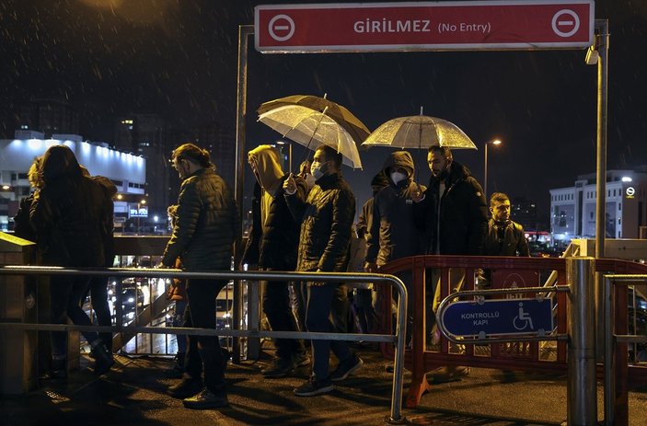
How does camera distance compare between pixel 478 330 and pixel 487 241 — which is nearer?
pixel 478 330

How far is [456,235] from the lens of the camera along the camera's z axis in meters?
5.95

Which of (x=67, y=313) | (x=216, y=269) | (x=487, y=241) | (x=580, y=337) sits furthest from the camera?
(x=487, y=241)

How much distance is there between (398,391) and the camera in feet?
14.7

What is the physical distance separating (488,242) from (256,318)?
10.5 feet

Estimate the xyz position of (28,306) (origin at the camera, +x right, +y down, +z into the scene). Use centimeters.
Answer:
(-260, 83, 525)

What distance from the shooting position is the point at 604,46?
614cm

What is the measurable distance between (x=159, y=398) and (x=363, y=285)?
273 centimetres

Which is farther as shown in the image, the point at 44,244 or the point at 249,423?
the point at 44,244

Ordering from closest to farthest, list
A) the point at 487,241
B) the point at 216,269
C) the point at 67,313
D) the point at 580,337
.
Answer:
the point at 580,337 → the point at 216,269 → the point at 67,313 → the point at 487,241

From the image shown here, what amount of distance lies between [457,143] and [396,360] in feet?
9.44

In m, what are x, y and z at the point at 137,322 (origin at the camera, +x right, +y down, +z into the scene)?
(-2.19, 1.29, 7.03)

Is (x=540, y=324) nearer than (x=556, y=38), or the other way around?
(x=540, y=324)

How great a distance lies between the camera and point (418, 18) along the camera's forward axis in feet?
19.4

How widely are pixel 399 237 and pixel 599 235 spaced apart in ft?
7.17

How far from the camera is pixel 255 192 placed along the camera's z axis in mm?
6297

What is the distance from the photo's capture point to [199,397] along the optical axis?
4.94 metres

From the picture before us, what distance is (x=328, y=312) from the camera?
209 inches

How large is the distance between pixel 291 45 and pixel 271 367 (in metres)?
3.24

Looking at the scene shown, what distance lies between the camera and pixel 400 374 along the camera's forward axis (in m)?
4.48

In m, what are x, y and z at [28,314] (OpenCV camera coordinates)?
(-2.60, 0.89, 5.25)

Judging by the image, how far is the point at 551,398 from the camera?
518cm

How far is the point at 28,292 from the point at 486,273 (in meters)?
4.25
